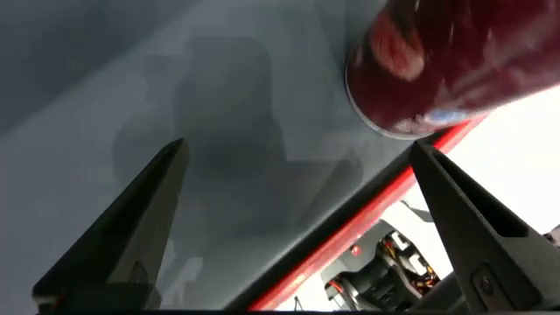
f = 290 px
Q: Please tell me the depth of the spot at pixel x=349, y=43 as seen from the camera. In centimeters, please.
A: About 16.9 cm
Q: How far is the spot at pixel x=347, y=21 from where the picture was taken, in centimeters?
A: About 17.1 cm
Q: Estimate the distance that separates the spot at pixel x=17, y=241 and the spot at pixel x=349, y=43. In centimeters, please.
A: About 21.1 cm
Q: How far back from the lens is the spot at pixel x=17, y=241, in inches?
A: About 5.9 in
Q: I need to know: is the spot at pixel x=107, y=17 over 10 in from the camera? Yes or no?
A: No
